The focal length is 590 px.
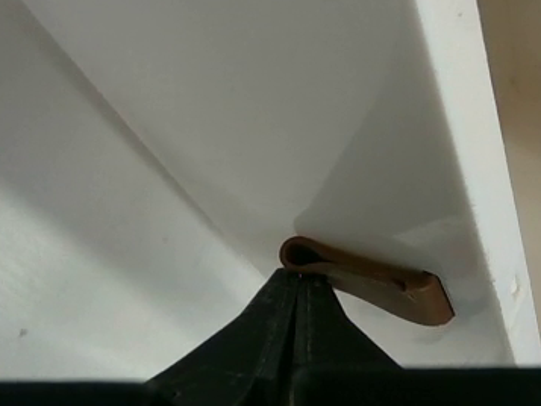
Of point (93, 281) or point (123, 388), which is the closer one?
point (123, 388)

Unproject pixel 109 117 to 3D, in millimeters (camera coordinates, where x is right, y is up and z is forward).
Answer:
(-55, 30, 211)

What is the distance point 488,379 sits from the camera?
33mm

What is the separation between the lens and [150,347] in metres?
0.245

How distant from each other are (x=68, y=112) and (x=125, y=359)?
0.320 ft

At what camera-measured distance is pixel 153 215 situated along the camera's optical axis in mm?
235

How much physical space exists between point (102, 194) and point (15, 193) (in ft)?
0.104

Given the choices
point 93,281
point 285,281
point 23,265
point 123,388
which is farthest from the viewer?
point 93,281

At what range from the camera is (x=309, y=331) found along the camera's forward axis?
0.324 feet

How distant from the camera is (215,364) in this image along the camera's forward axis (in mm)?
86

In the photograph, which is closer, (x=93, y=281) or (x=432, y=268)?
(x=432, y=268)

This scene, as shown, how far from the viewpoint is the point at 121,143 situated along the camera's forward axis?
0.218 m

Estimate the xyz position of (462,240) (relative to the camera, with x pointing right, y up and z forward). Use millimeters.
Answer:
(36, -7, 108)

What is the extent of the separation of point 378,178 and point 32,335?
5.63 inches

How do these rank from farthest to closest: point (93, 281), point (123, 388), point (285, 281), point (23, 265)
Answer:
1. point (93, 281)
2. point (23, 265)
3. point (285, 281)
4. point (123, 388)

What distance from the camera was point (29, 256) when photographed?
19.7 centimetres

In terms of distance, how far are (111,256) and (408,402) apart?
0.201 metres

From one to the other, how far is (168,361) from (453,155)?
0.192 m

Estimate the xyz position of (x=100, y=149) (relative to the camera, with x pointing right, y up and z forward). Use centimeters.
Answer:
(-5.8, 1.9, 21.1)

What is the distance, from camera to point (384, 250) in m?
0.129

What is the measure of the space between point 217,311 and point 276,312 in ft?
0.557

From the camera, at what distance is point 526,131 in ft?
0.934

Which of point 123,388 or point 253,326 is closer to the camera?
point 123,388
